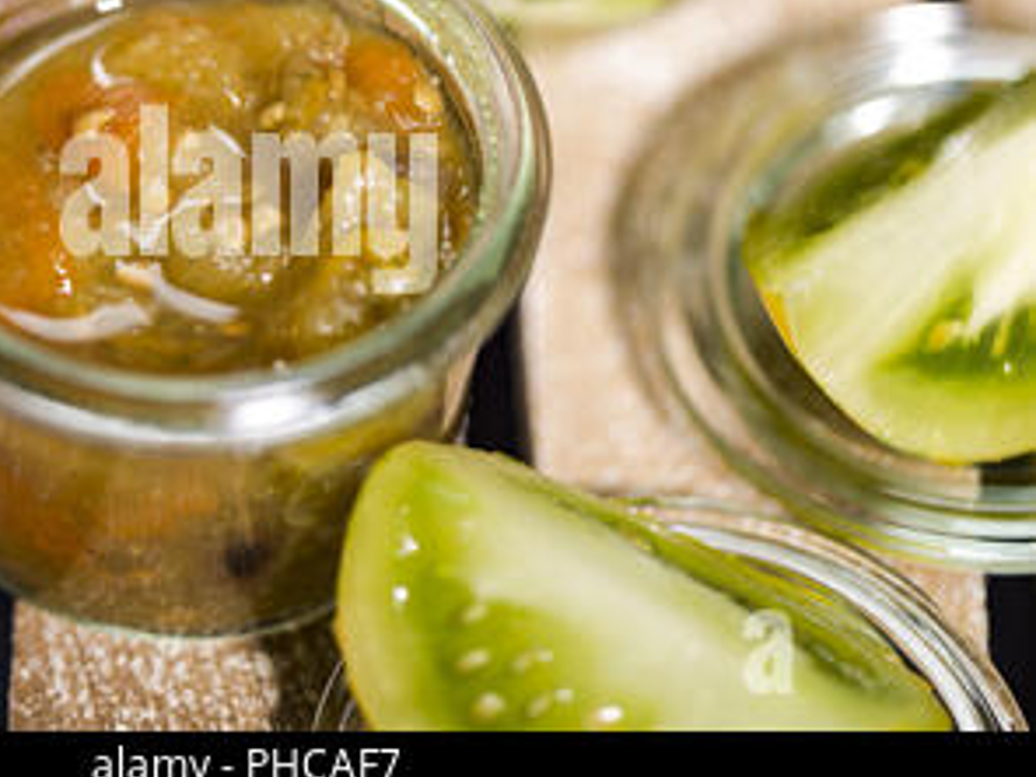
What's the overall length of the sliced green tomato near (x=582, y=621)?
about 2.4 inches
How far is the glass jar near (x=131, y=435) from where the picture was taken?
about 12.8 inches
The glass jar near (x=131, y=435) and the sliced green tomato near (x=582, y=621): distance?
about 1.9 inches
